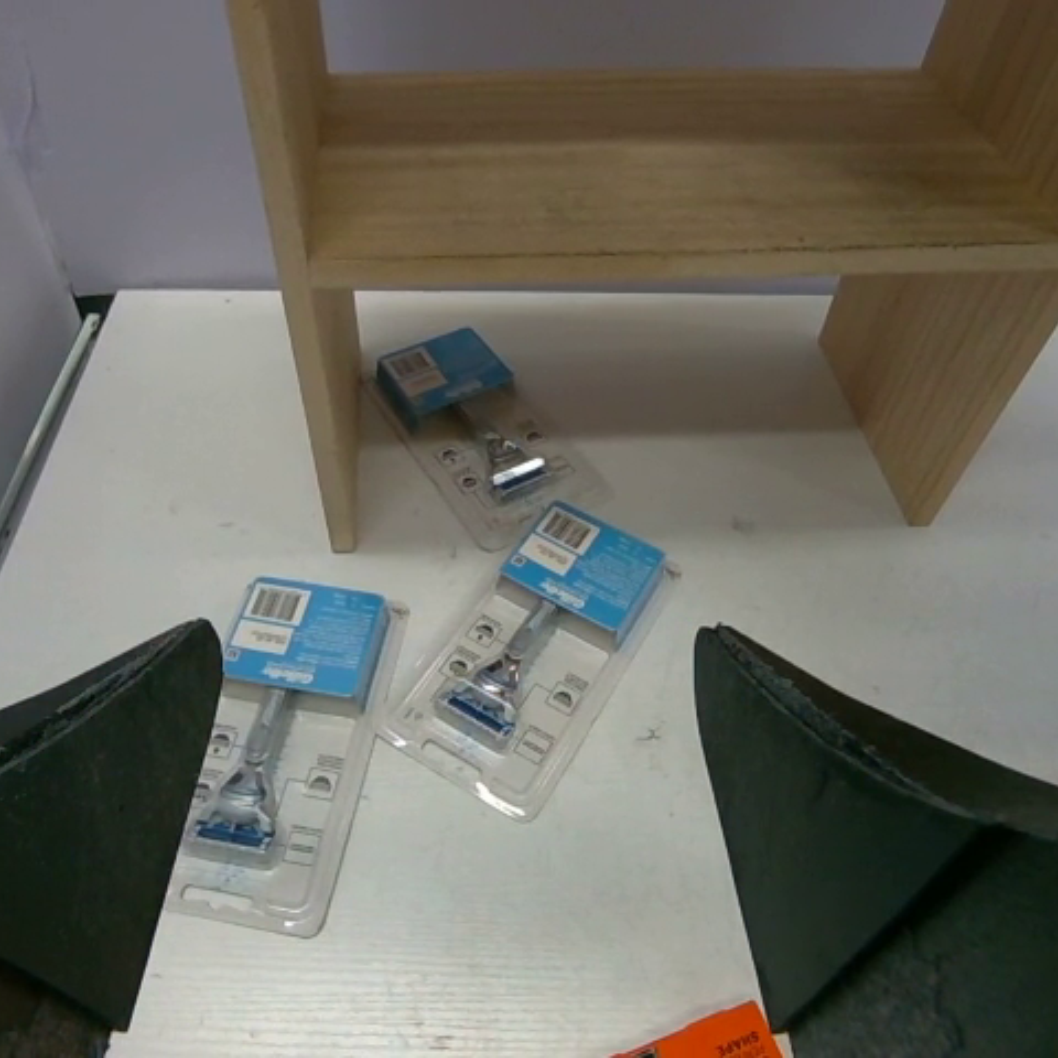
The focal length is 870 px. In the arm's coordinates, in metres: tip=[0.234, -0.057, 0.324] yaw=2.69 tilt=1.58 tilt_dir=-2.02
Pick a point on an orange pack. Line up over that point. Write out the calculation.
Orange pack: pixel (721, 1026)
Spot straight below the gripper: (464, 1023)
Offset right in the picture ≈ 0.111 m
Offset up in the picture ≈ -0.004 m
Picture right, in the arm's axes = (cos(yaw), sin(yaw)) = (cos(2.69), sin(2.69)) = (-0.900, 0.436)
Picture up, in the arm's axes = (-sin(yaw), cos(yaw)) = (-0.436, -0.900)
Move = offset right · picture right + offset up · picture up = 0.111 · (-0.900, 0.436) + (-0.004) · (-0.436, -0.900) = (-0.098, 0.052) m
Goal = tip + move = (0.234, -0.057) + (-0.098, 0.052) = (0.136, -0.005) m
Distance to move = √((-0.098)² + 0.052²) = 0.111 m
Lined up before moving (within 0.02 m)? 0.111 ≥ 0.02, so no
